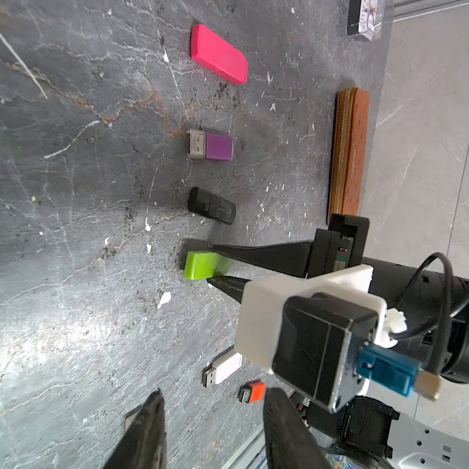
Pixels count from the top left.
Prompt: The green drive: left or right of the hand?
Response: left

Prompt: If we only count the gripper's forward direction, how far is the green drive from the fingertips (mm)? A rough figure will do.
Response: 119

